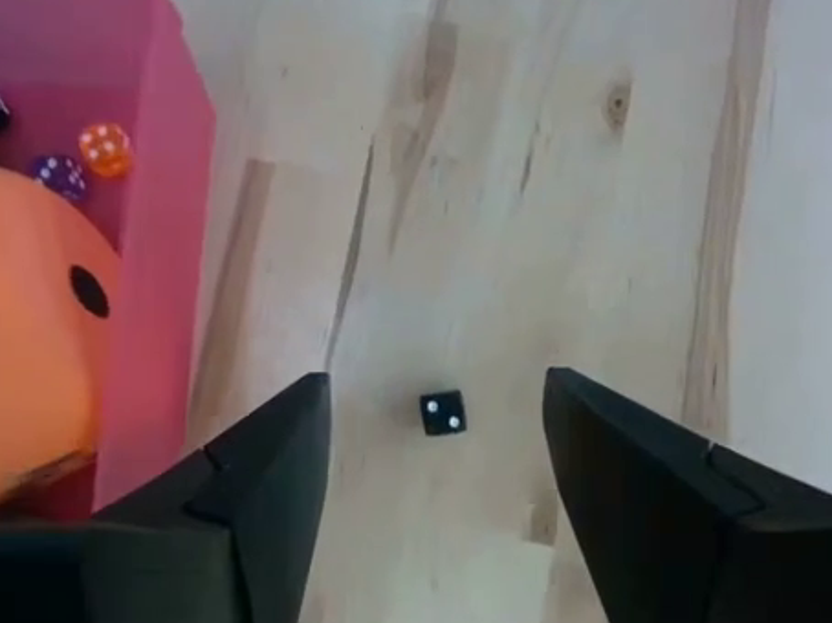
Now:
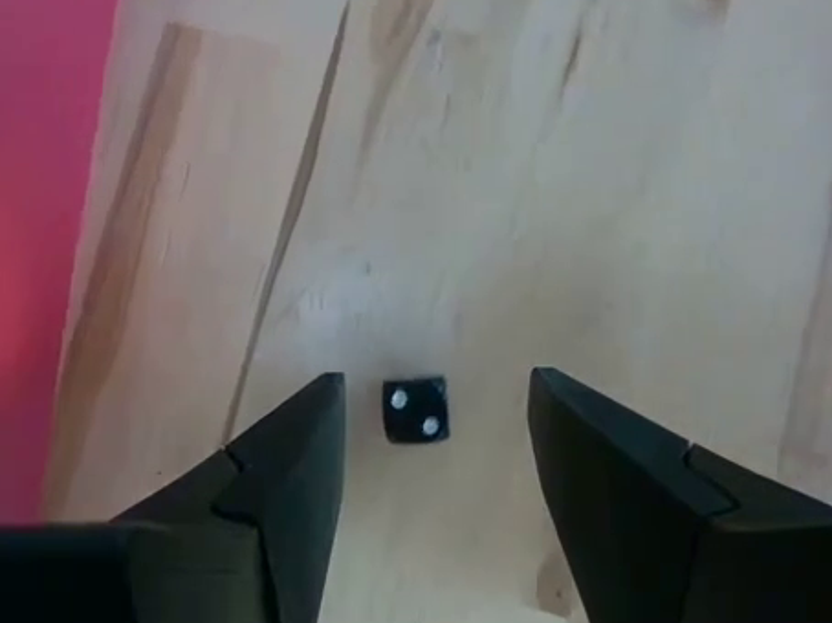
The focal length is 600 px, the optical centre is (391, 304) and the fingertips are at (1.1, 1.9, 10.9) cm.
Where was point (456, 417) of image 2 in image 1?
[471, 416]
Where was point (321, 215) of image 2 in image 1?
[366, 281]
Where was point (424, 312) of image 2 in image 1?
[442, 343]
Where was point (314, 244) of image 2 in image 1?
[363, 300]
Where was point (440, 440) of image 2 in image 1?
[461, 432]
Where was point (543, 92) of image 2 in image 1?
[507, 195]
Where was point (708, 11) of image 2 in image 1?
[611, 137]
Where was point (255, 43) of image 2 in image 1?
[311, 170]
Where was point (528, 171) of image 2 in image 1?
[502, 247]
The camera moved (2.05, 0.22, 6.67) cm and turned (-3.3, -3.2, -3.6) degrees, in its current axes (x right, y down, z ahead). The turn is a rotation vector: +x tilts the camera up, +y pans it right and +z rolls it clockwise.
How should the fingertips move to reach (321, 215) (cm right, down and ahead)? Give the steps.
In image 1: (366, 281)
Lens distortion: small
Corrected for the turn = (366, 281) rotated by (3.3, 3.2, 3.6) degrees = (402, 246)
Shift in x = 402 − 321 = 81 px
Pixels from centre = 402 − 391 = 11 px
Depth = (focal length × move right − pixels from centre × move ahead) ÷ shift = (600 × 2.05 − 11 × 6.67) ÷ 81 = (1230 − 73.37) ÷ 81 = 1156.63 ÷ 81 = 14.3 cm
Right of the camera = (x − centre x) × depth ÷ focal length = (321 − 391) × 14.3 ÷ 600 = -1.7 cm
Down from the camera = (y − centre y) × depth ÷ focal length = (215 − 304) × 14.3 ÷ 600 = -2.1 cm
Offset = (right, down, depth) − fingertips = (-1.7, -2.1, 14.3) − (1.1, 1.9, 10.9) = (-2.8, -4.0, 3.4) cm
If I closed now, would that point be between the fingertips? no
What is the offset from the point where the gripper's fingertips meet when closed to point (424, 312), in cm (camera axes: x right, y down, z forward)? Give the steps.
In image 1: (442, 343)
Lens distortion: small
Corrected for the turn = (442, 343) rotated by (3.3, 3.2, 3.6) degrees = (474, 313)
Shift in x = 474 − 424 = 50 px
Pixels from centre = 474 − 391 = 83 px
Depth = (focal length × move right − pixels from centre × move ahead) ÷ shift = (600 × 2.05 − 83 × 6.67) ÷ 50 = (1230 − 553.61) ÷ 50 = 676.39 ÷ 50 = 13.5 cm
Right of the camera = (x − centre x) × depth ÷ focal length = (424 − 391) × 13.5 ÷ 600 = 0.7 cm
Down from the camera = (y − centre y) × depth ÷ focal length = (312 − 304) × 13.5 ÷ 600 = 0.2 cm
Offset = (right, down, depth) − fingertips = (0.7, 0.2, 13.5) − (1.1, 1.9, 10.9) = (-0.4, -1.7, 2.6) cm
If I closed now, would that point be between the fingertips? no
